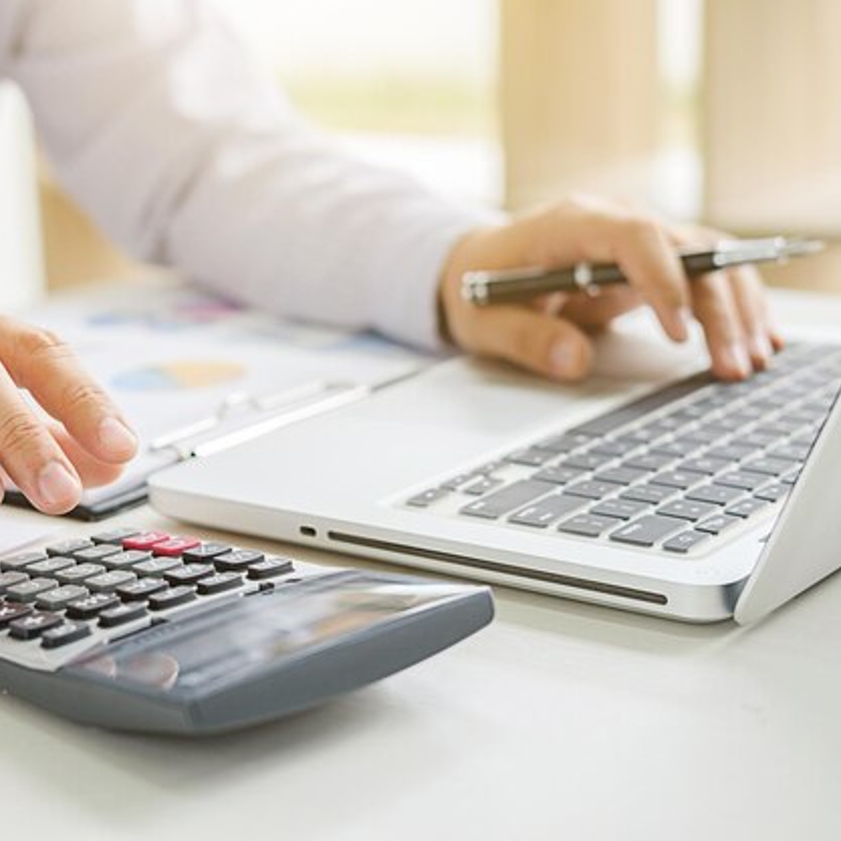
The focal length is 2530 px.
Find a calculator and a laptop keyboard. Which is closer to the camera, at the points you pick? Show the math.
Calculator: pixel (176, 632), depth ≈ 76.6 cm
Laptop keyboard: pixel (662, 462), depth ≈ 92.1 cm
Comparison: 76.6 < 92.1
Answer: calculator
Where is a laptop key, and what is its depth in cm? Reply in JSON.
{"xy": [507, 499], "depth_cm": 88.6}
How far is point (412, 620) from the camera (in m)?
0.770
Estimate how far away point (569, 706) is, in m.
0.769
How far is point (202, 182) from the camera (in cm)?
136.5
